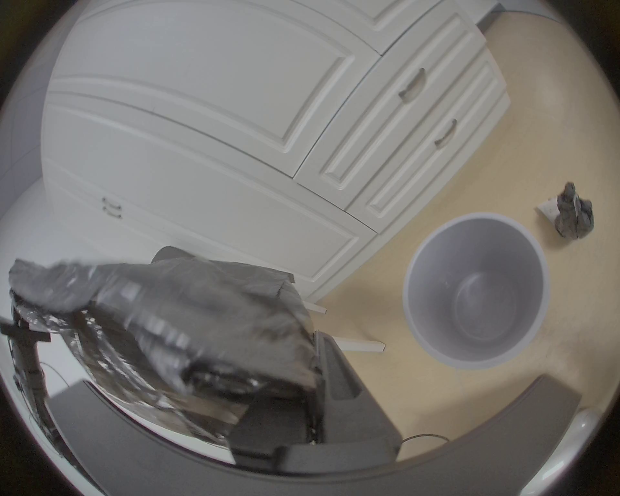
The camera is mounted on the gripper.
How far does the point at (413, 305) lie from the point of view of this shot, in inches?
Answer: Looks like 10.1 in.
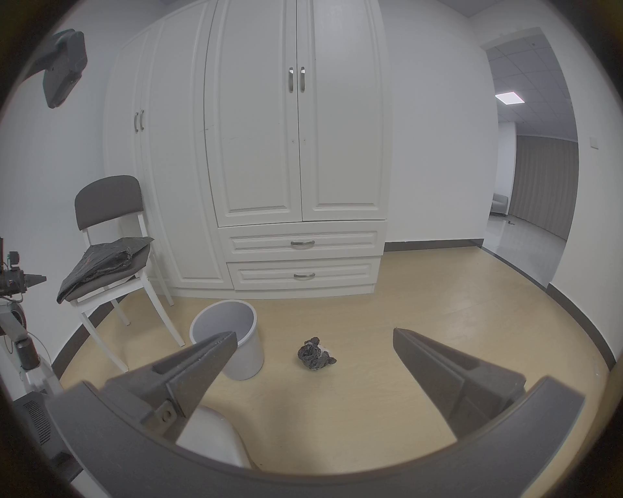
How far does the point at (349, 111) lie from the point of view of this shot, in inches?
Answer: Looks like 21.4 in.
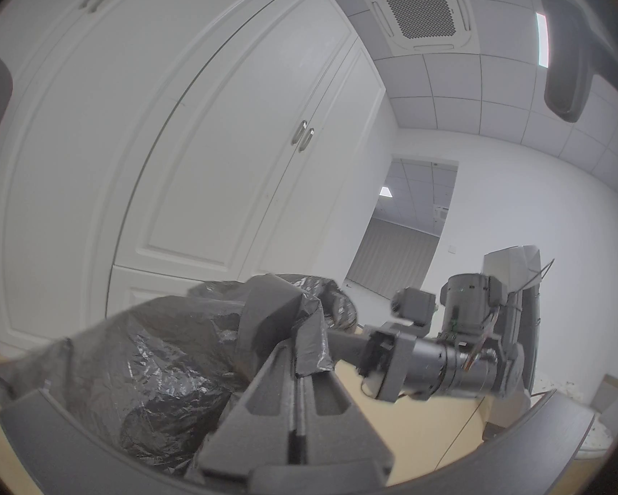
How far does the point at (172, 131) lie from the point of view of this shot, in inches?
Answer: Looks like 13.3 in.
